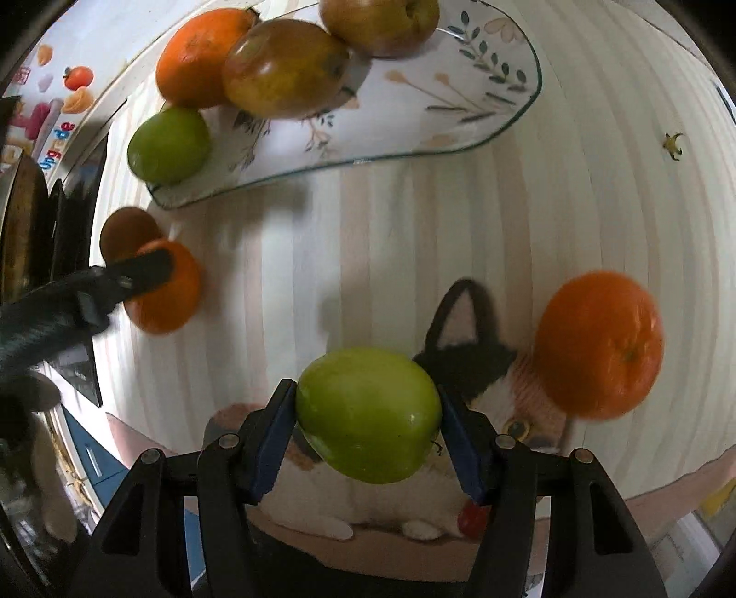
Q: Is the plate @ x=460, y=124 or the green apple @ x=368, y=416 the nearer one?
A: The green apple.
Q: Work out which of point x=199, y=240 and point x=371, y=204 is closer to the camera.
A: Point x=371, y=204.
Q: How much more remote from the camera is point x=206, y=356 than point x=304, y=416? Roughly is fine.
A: 8 cm.
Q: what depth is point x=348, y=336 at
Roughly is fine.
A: 15 cm.
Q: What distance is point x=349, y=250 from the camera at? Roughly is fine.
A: 14 cm.
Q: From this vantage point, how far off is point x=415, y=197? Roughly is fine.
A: 13 cm.
